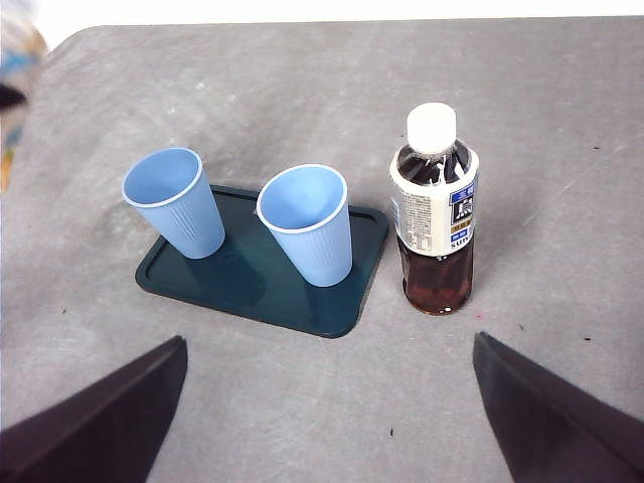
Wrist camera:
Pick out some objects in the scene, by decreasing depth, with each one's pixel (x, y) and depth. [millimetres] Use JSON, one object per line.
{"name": "blue plastic cup", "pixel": [169, 187], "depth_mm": 503}
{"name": "dark green tray", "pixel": [250, 276], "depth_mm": 495}
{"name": "blue plastic cup", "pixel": [304, 207], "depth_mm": 460}
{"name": "brown bottle", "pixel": [434, 176], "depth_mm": 299}

